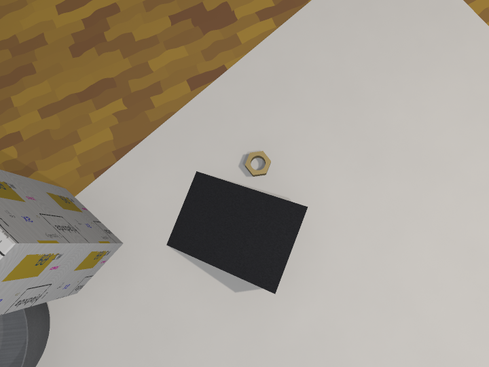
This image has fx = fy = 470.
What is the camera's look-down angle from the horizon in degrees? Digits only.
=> 83
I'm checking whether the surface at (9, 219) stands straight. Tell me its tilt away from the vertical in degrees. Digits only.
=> 0
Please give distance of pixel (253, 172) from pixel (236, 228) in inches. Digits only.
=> 2.1
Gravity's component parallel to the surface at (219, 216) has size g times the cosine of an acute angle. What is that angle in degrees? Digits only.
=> 61
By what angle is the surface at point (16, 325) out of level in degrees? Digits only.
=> 0
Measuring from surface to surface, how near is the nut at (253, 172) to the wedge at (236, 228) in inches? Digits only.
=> 0.5
